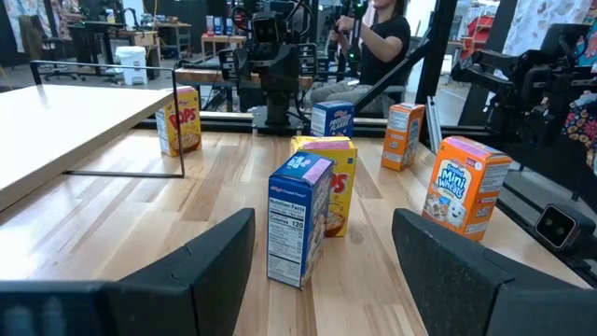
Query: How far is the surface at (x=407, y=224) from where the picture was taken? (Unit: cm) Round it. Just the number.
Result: 9
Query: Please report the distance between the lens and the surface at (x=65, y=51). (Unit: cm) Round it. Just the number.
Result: 440
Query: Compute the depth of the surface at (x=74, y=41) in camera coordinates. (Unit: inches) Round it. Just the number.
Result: 171
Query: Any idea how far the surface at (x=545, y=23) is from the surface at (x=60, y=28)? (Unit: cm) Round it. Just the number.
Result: 587
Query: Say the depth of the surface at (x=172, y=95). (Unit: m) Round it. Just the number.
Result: 0.46
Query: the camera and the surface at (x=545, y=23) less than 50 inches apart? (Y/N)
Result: N
